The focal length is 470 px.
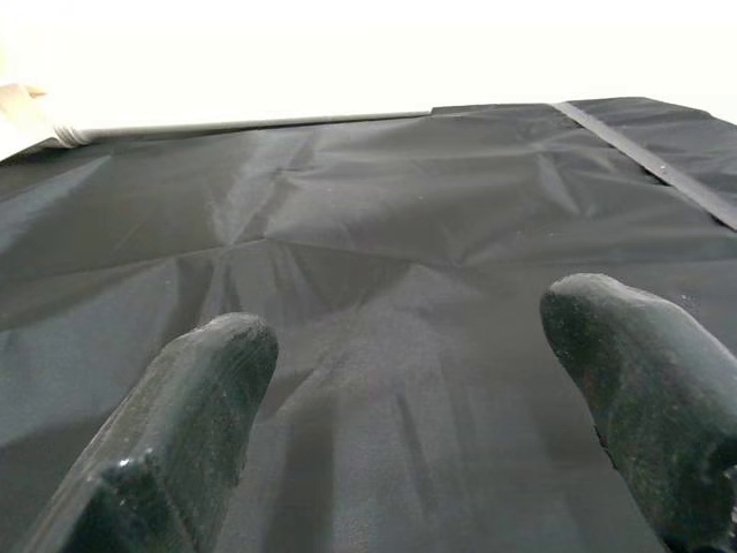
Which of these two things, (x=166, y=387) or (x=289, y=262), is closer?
(x=166, y=387)

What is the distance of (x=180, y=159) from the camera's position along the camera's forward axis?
1.379 feet

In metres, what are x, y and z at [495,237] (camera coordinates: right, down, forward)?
(0.075, -0.020, 0.275)

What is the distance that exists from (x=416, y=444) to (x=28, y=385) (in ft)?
0.537

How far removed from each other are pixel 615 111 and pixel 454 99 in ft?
0.552

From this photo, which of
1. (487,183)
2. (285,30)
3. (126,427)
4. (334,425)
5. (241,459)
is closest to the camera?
(126,427)

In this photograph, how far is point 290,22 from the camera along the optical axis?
44.2 cm

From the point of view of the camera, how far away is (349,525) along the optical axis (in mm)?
145

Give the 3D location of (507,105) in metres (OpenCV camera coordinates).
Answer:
(0.150, -0.179, 0.502)

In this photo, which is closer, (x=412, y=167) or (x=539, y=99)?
(x=412, y=167)

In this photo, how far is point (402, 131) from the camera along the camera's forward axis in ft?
1.481

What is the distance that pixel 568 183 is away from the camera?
1.093 feet

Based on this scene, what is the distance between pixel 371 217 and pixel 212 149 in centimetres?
22.3

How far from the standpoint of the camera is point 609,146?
40.8cm

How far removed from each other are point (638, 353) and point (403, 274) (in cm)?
17.6

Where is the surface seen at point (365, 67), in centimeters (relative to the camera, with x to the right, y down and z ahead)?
(-0.3, -20.1, 45.8)

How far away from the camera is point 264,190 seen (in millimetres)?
349

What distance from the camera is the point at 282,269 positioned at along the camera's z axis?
0.255m

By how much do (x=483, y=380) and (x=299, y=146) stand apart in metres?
0.312

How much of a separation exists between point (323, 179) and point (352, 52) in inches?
6.73

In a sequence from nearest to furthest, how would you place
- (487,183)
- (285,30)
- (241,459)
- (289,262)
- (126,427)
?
1. (126,427)
2. (241,459)
3. (289,262)
4. (487,183)
5. (285,30)

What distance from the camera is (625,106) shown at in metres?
0.480

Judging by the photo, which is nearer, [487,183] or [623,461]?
[623,461]
